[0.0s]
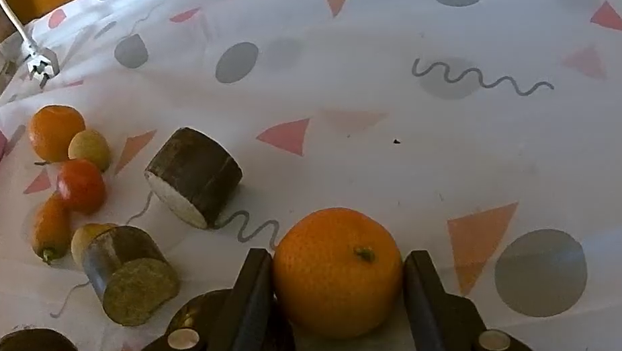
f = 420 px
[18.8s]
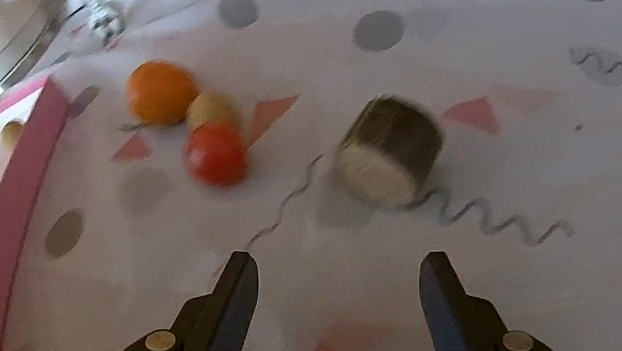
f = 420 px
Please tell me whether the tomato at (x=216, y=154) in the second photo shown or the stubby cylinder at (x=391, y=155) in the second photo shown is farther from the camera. I think the tomato.
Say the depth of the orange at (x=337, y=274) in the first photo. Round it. I'd say 4 inches.
